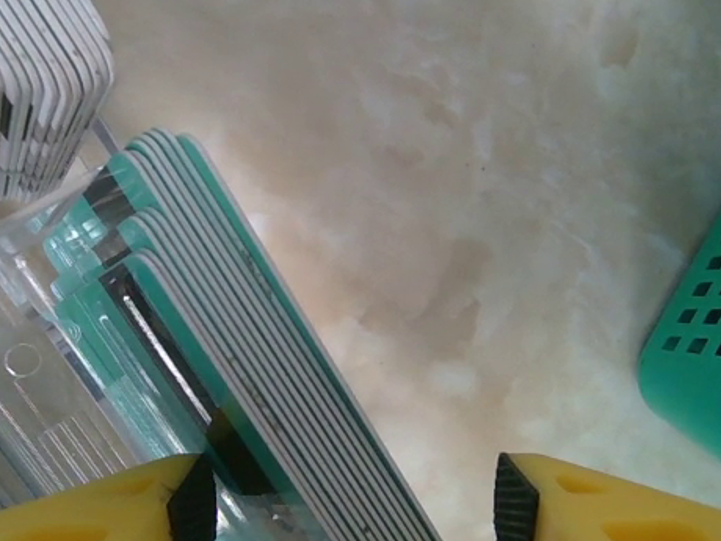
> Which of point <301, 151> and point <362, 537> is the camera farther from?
point <301, 151>
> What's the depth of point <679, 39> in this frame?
22.2 centimeters
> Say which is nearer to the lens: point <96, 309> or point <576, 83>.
point <96, 309>
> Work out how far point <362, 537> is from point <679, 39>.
21.8 centimeters
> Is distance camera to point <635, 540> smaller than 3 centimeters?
no
